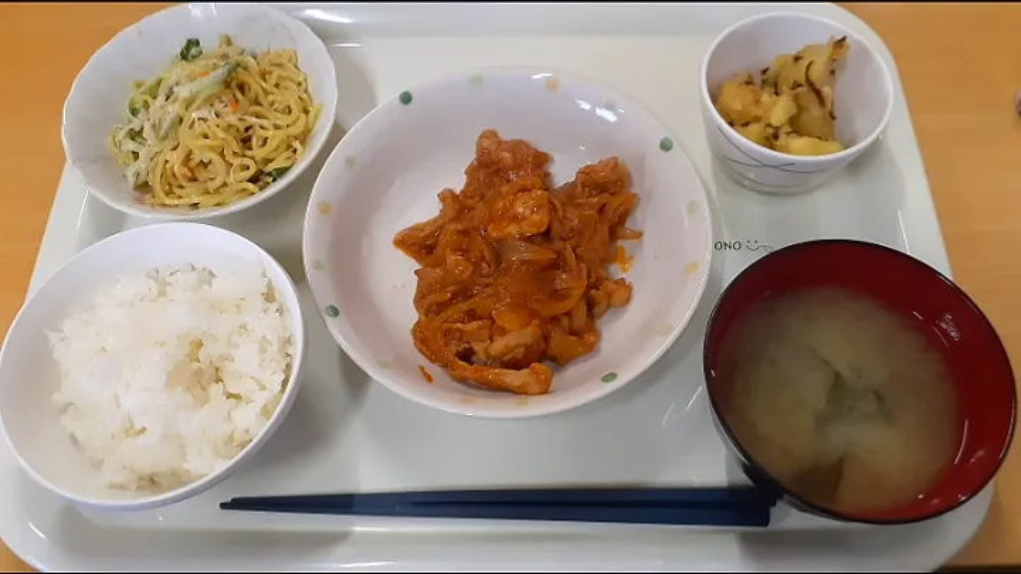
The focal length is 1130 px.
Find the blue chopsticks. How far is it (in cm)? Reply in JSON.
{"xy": [539, 505], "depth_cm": 43.5}
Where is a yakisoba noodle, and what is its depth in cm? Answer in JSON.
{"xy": [216, 125], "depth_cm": 51.4}
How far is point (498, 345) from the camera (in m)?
0.443
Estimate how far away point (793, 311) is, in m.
0.441
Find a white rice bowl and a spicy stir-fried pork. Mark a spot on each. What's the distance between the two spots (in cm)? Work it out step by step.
White rice bowl: at (172, 372), depth ≈ 43.7 cm
Spicy stir-fried pork: at (518, 267), depth ≈ 46.0 cm
Offset in the image plane ≈ 14.0 cm
Depth offset = 46.0 − 43.7 = 2.3 cm
Straight-line distance = √(offset in the image plane² + depth offset²) = √(14.0² + 2.3²) = 14.2 cm
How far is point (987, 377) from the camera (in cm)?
41.4
